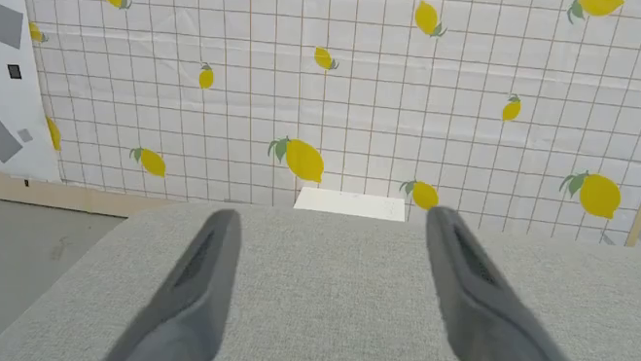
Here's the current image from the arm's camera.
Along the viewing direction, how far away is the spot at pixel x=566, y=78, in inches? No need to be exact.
Roughly 33 inches.
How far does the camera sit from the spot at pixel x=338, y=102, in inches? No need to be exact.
Roughly 36 inches.
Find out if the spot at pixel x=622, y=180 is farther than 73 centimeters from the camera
Yep.
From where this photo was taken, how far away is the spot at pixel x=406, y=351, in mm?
Roughly 297 millimeters.
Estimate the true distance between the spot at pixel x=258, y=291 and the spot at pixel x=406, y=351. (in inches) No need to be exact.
Roughly 5 inches.
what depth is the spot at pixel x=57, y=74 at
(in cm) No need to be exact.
Roughly 98 centimeters.
